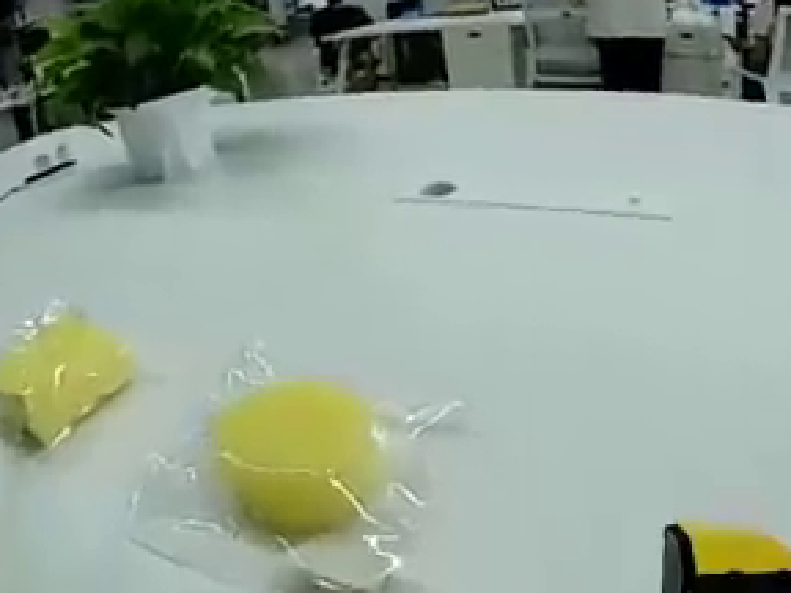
Q1. With only the camera's flash lighting them and equally reflective surfaces, which should I tell someone will look dimmer, the round yellow silicone block seen at (300, 457) or the potted plant seen at (141, 59)?
1. the potted plant 2. the round yellow silicone block
A1. 1

Q2. If a torch held at the camera lights two identical objects, which ends up lit more weakly, the round yellow silicone block seen at (300, 457) or the potted plant seen at (141, 59)?
1. the round yellow silicone block 2. the potted plant
A2. 2

Q3. Using screen coordinates where y increases downward, is the dy needed to move a cursor from the potted plant seen at (141, 59) to the round yellow silicone block seen at (300, 457) positive or negative?
1. negative 2. positive
A3. 2

Q4. Seen from the camera, does reaching the potted plant seen at (141, 59) from its right put the hand between the round yellow silicone block seen at (300, 457) and the potted plant seen at (141, 59)?
1. no 2. yes
A4. 2

Q5. If this image were mirrored top-to-bottom, would the round yellow silicone block seen at (300, 457) then be to the left or right of the potted plant seen at (141, 59)?
1. right 2. left
A5. 1

